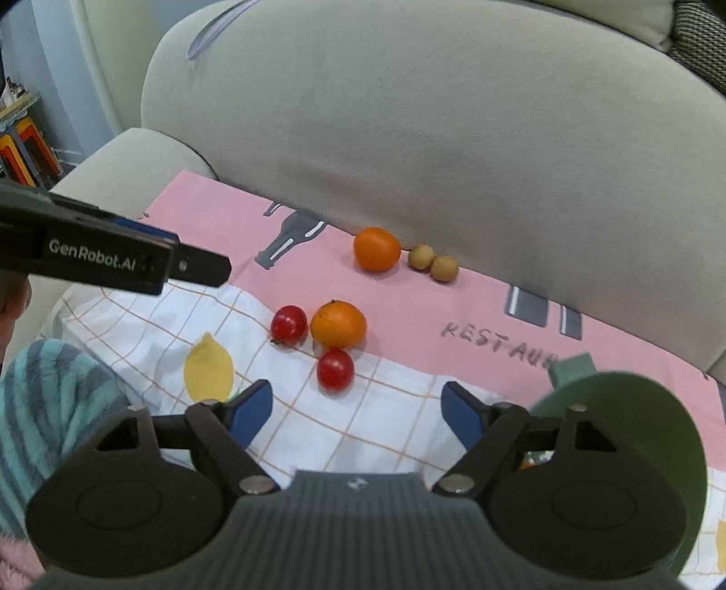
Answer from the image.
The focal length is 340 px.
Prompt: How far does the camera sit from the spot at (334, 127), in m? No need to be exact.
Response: 0.32 m

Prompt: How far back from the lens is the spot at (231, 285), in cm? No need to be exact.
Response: 30 cm

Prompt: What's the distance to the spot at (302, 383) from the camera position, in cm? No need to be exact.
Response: 27 cm

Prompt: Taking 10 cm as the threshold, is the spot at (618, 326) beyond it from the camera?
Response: yes

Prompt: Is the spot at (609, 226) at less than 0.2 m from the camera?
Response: no

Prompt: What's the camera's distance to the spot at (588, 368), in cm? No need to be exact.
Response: 17 cm

